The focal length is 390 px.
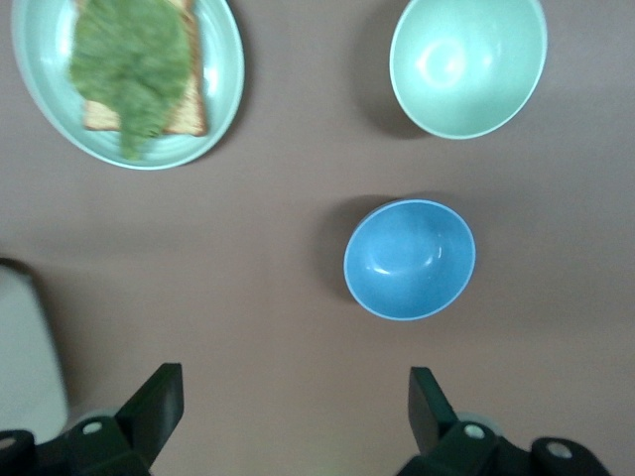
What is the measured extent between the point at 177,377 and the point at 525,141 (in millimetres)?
412

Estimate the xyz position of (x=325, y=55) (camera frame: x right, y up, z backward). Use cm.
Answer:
(0.5, 18.2, -37.2)

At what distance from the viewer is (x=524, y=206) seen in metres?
0.434

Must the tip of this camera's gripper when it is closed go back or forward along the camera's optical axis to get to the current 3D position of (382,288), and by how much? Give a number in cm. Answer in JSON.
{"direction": "forward", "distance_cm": 27.2}

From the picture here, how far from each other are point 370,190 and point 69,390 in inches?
18.30

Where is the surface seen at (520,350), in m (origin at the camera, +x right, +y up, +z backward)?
(0.263, -0.142, -0.502)

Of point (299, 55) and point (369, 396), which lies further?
point (369, 396)

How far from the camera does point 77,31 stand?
338 millimetres

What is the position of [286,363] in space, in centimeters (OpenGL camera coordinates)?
(-4.4, -15.7, -49.7)

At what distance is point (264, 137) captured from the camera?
0.397 meters

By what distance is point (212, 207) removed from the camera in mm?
421

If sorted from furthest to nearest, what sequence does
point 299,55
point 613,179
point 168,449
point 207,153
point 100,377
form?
point 168,449 > point 100,377 > point 613,179 > point 207,153 > point 299,55

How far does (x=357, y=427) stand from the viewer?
53.8cm

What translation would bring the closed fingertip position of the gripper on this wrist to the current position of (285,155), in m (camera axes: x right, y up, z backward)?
(-0.027, 0.154, -0.240)

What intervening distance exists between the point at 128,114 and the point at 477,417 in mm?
573

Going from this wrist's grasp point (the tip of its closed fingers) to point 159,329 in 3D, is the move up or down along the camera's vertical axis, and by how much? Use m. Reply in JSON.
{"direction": "down", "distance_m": 0.046}

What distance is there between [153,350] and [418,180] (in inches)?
15.08

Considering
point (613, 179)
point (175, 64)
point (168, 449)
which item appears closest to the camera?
point (175, 64)

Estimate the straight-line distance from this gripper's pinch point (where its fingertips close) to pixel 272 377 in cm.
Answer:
36.2

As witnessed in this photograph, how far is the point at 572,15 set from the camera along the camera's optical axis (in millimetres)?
368

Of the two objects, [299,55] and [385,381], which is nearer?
[299,55]

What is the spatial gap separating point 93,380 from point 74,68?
0.376 metres

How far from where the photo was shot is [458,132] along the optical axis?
0.357m

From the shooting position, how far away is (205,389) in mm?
507

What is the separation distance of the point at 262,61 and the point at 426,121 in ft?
0.550

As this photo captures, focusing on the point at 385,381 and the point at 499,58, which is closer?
the point at 499,58

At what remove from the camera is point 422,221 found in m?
0.417
